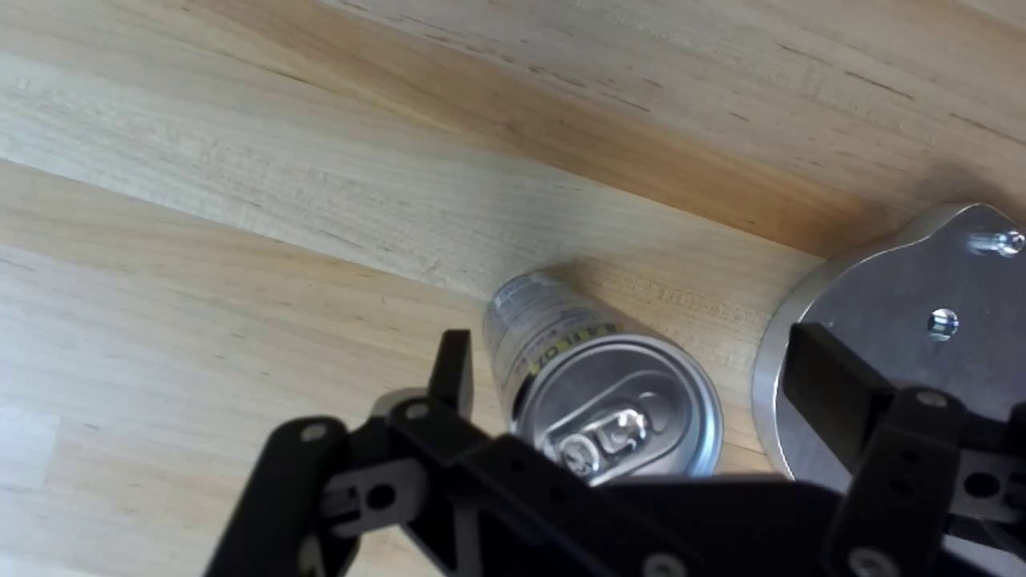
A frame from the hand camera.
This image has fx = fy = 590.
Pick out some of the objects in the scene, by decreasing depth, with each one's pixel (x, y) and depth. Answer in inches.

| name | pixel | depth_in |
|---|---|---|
| gray metal plate | [880, 300] | 11.0 |
| silver soda can | [604, 396] | 6.2 |

